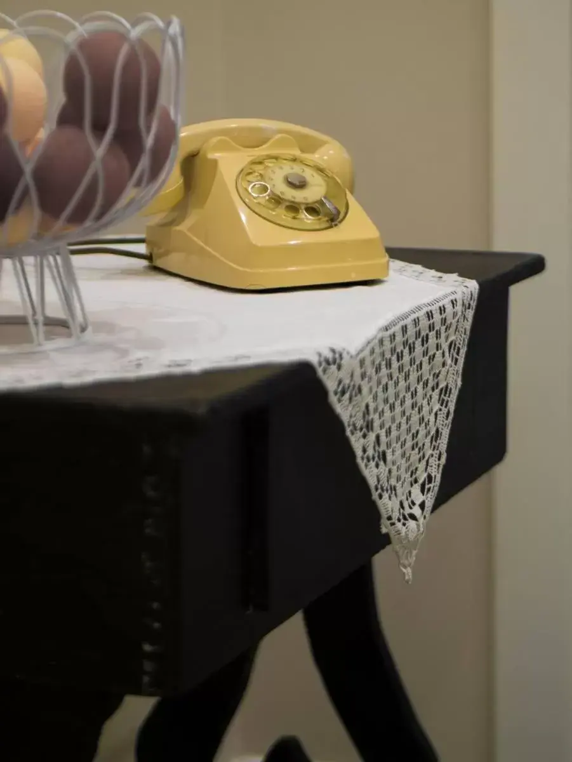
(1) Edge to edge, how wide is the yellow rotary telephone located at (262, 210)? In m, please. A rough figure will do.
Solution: 0.2 m
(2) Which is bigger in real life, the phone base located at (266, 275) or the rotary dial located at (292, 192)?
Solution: The phone base
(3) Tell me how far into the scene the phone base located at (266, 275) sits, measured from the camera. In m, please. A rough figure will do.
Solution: 1.3 m
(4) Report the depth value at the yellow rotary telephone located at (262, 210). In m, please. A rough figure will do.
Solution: 1.4 m
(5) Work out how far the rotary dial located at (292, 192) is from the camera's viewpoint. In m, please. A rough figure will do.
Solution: 1.4 m
